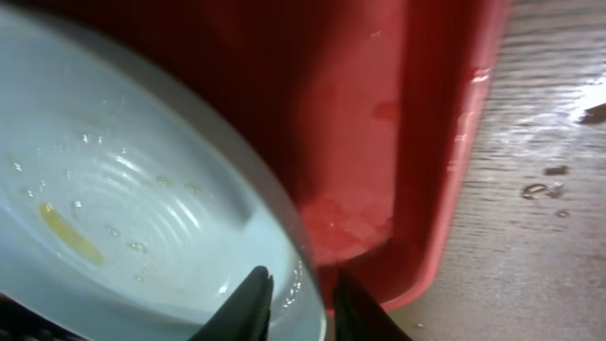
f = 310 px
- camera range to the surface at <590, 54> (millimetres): 62
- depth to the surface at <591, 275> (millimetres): 106
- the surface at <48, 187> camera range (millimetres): 108
